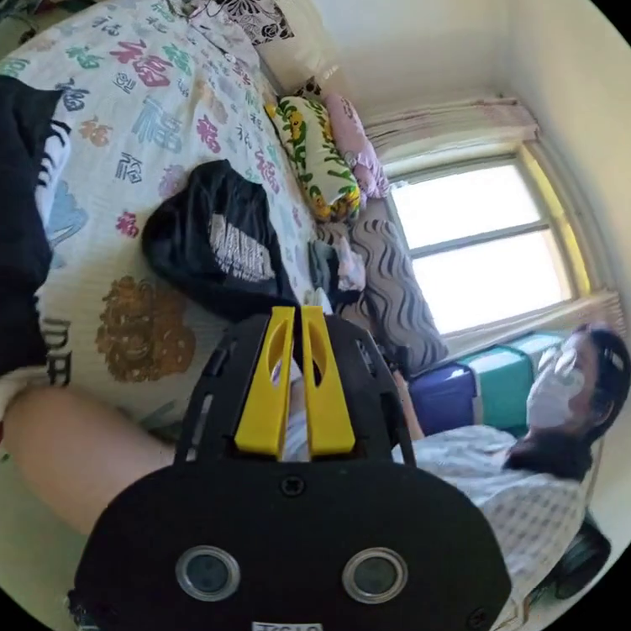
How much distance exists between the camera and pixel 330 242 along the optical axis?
5.265ft

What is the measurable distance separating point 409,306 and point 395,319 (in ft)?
0.443

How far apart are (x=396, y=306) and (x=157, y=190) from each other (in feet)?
4.668

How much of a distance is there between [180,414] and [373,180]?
184.3 centimetres

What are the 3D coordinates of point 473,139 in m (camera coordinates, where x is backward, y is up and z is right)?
(-1.575, 1.635, 1.560)

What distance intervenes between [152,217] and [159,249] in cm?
7.6

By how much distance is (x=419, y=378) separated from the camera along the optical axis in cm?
132.3

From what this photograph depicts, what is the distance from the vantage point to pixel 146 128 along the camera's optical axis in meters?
0.341

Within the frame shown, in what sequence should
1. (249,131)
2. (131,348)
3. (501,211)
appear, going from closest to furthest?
(131,348) → (249,131) → (501,211)

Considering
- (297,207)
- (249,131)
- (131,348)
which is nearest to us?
(131,348)

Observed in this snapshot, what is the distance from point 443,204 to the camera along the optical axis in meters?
2.016

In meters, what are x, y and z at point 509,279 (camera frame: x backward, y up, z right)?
(-1.743, 0.300, 1.798)

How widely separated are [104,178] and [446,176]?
8.921ft

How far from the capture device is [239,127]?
766 millimetres

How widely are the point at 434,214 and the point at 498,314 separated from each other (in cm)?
112.2

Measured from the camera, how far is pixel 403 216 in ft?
7.023

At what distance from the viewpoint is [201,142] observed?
0.532 m

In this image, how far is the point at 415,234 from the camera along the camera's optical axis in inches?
82.55

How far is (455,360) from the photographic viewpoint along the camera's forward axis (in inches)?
54.64

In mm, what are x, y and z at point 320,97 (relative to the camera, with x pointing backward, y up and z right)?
(-1549, 1939, 82)

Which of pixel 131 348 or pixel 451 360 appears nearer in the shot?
pixel 131 348

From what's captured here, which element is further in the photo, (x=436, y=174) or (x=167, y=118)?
(x=436, y=174)

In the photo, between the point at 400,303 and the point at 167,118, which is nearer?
the point at 167,118
